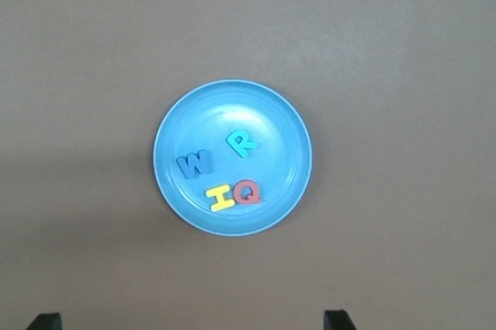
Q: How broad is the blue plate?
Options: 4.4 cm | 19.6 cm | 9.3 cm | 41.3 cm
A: 19.6 cm
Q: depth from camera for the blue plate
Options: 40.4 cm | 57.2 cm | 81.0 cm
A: 57.2 cm
